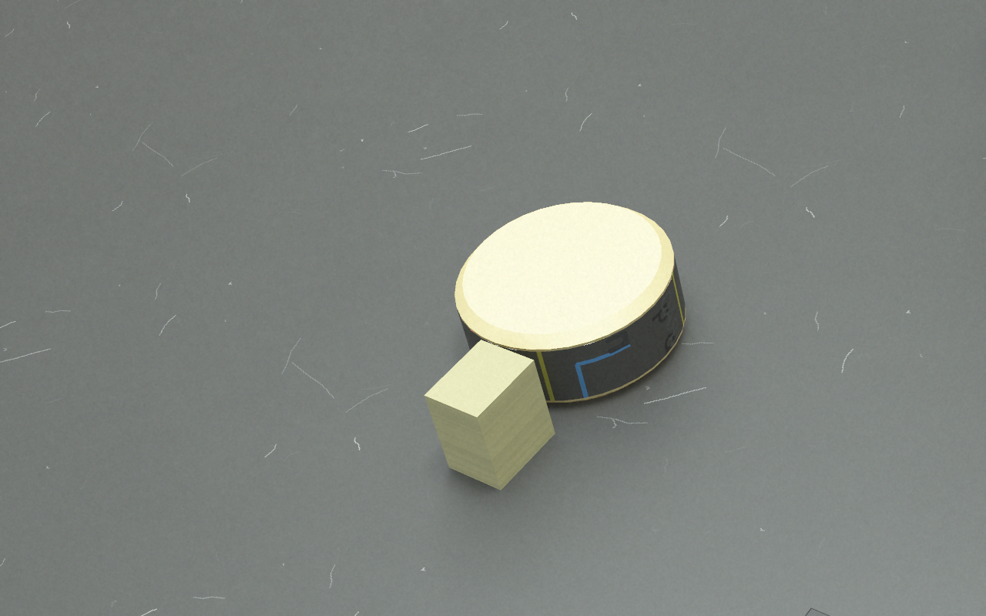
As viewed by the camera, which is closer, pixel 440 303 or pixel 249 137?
pixel 440 303

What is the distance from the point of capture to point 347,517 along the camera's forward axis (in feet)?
2.336

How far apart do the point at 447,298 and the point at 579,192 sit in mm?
79

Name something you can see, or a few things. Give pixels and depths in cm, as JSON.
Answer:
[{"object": "can", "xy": [576, 296], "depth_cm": 72.2}]

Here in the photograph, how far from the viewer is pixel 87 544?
0.733 meters

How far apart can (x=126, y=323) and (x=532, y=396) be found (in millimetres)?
216

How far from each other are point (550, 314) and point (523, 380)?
0.034m

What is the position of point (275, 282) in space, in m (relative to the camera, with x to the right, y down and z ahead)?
(-0.093, -0.011, 0.831)

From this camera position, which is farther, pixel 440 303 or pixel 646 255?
pixel 440 303

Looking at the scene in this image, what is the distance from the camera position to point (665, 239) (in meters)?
0.739

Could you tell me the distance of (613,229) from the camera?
0.748 metres

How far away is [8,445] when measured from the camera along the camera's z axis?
0.789 m

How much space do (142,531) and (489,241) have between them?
173 millimetres

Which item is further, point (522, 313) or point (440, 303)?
point (440, 303)

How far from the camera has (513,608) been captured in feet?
2.165

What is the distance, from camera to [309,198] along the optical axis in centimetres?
87.3

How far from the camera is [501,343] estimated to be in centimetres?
71.8

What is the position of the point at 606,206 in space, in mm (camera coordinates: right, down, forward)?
(44, -39, 759)
